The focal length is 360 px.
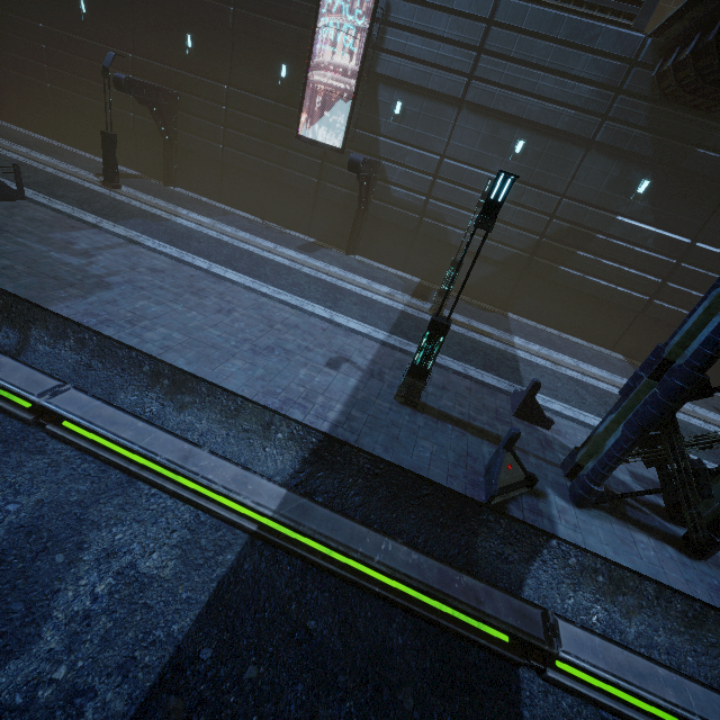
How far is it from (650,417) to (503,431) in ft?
11.5

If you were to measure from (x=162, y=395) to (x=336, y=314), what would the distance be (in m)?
6.62

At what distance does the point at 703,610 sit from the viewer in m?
6.89

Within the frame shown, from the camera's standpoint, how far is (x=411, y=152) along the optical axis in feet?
58.5

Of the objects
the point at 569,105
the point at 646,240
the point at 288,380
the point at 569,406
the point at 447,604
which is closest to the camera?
the point at 447,604

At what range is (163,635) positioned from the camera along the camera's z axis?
5047 mm

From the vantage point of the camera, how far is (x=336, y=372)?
988 centimetres

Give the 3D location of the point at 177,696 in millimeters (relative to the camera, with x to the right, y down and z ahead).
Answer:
(-2323, 4281, 4574)

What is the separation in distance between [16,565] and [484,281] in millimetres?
19956

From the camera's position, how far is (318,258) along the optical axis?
18.3 meters

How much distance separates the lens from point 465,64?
15844mm

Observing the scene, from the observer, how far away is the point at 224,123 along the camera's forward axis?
19922 mm

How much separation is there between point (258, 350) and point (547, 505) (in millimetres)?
7863

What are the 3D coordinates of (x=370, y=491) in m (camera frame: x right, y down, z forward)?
(0.23, 2.76, 7.59)

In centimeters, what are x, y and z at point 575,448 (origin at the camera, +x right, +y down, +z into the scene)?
(526, 215, 878)

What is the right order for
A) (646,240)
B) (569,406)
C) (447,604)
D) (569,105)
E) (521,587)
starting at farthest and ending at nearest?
1. (646,240)
2. (569,105)
3. (569,406)
4. (521,587)
5. (447,604)

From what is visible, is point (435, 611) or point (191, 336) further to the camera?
point (191, 336)

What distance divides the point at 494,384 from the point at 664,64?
13774 mm

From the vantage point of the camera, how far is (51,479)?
21.0ft

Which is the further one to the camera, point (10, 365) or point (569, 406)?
point (569, 406)

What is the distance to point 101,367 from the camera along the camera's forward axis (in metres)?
8.38

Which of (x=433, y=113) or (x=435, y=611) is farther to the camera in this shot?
(x=433, y=113)

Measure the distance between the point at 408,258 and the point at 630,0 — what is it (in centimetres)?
1296
